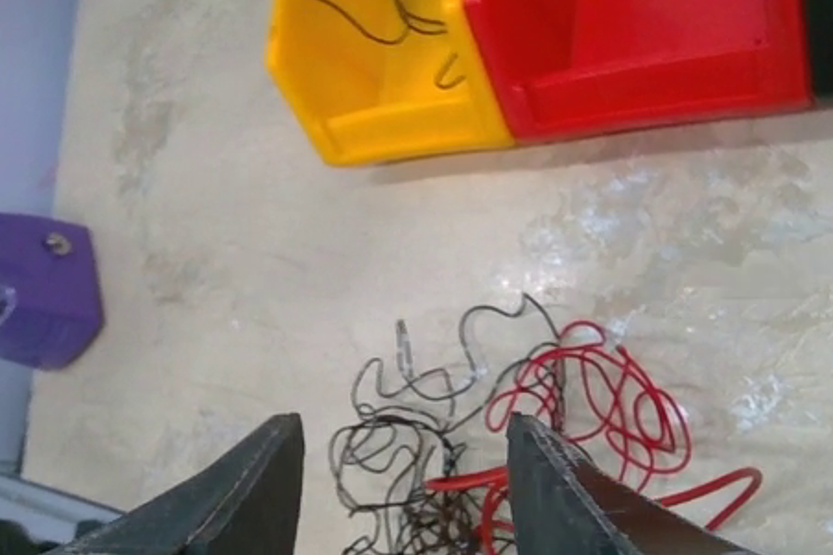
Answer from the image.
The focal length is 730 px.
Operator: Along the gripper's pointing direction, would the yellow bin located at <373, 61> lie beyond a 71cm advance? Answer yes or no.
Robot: no
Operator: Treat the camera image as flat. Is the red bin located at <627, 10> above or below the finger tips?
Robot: above
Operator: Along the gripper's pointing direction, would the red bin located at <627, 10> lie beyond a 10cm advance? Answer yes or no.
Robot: yes
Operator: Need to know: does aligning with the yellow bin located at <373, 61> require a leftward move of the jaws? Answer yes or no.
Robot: yes
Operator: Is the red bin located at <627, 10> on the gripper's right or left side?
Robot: right
